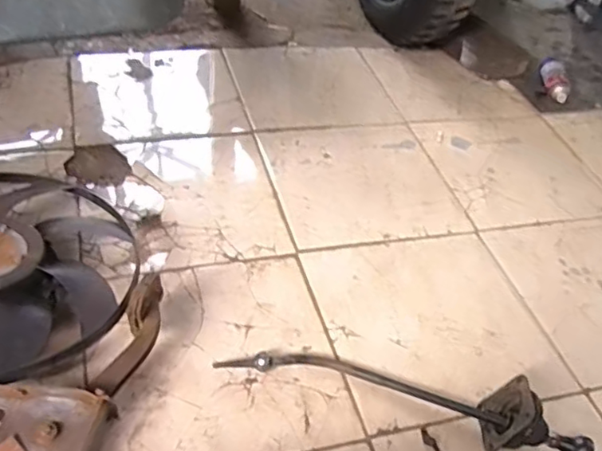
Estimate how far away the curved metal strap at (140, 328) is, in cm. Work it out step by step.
Opposite edges: (160, 276), (103, 394)
True span: about 19.6 cm
Span in the image = sqrt((160 - 103)^2 + (394 - 276)^2) = 131 px
Focal length: about 600 px
Depth = focal length * true span / span in the image = 600 * 19.6 / 131 = 89.8 cm
